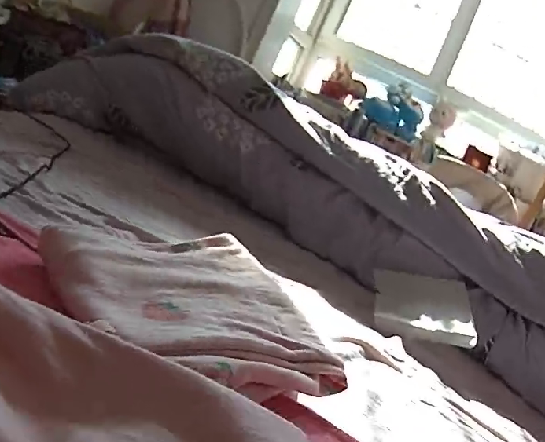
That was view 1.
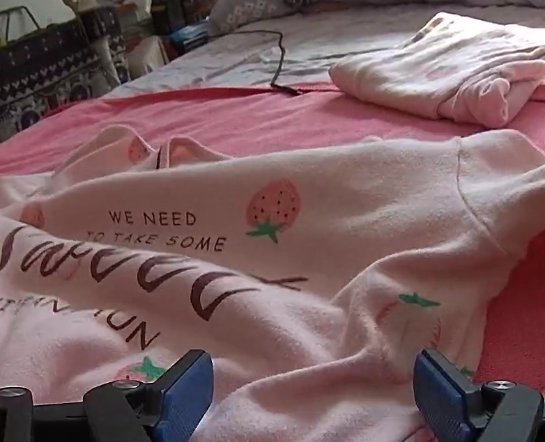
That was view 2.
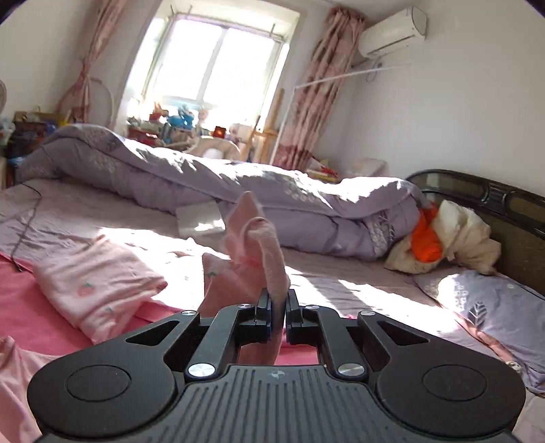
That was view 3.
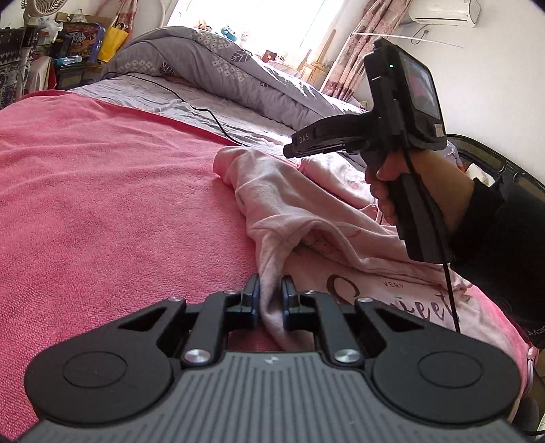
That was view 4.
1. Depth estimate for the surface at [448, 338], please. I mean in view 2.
17.3 centimeters.
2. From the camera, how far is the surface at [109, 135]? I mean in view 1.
109.9 centimeters.
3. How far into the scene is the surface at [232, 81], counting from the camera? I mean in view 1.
104.7 centimeters.
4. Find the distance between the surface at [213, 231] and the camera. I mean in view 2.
27.5 centimeters.
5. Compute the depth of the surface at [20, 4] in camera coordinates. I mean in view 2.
173.0 centimeters.
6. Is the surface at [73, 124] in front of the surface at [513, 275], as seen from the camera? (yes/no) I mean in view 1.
No.
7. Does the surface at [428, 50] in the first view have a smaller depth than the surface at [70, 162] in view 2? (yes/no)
No.
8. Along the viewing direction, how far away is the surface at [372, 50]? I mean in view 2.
68.7 centimeters.
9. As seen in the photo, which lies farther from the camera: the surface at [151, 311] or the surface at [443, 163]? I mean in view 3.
The surface at [443, 163].
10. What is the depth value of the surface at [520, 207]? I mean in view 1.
229.6 centimeters.
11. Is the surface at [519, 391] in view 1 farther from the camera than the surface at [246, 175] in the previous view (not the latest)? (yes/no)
No.
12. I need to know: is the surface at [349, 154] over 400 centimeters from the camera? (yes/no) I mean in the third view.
No.
